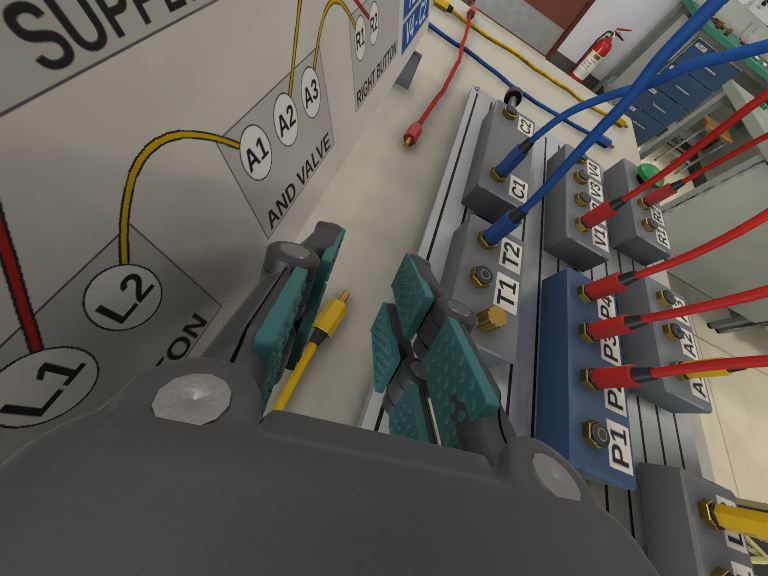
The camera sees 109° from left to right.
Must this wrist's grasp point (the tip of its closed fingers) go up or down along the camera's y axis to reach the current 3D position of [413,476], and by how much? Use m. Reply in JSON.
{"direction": "down", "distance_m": 0.018}

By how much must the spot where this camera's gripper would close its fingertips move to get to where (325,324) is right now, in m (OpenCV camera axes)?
(-0.029, 0.020, 0.067)

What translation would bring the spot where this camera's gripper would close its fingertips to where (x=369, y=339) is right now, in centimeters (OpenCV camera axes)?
(0.1, 3.5, 8.8)

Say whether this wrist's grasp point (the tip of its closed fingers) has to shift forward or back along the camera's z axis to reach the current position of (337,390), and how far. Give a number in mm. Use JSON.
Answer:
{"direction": "forward", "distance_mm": 66}

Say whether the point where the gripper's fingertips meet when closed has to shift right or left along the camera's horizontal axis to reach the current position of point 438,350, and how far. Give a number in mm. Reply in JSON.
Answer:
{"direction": "right", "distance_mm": 29}

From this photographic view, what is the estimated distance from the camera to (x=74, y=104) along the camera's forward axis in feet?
0.211

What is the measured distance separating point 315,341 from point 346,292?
45 millimetres

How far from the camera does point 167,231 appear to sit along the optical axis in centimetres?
9.5

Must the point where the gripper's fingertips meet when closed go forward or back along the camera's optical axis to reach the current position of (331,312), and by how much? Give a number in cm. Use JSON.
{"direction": "forward", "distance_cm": 7.2}

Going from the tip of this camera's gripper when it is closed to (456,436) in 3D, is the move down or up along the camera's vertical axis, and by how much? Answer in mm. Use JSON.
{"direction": "down", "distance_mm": 29}

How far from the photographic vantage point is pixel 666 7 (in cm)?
235.2

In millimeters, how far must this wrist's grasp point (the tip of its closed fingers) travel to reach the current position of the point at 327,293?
97

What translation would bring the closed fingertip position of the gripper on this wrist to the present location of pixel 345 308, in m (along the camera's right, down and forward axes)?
(-0.017, 0.010, 0.080)

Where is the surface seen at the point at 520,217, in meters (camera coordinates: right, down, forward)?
(0.100, -0.052, 0.202)

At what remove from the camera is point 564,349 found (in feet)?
0.750

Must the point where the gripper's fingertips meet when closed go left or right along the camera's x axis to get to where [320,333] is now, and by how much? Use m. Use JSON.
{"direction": "left", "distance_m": 0.033}

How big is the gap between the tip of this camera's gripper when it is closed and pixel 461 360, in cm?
6.6

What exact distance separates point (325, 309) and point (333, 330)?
0.65 inches

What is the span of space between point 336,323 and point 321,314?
0.013 meters

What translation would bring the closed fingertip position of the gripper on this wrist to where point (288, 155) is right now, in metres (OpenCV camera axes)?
(-0.039, -0.077, 0.020)
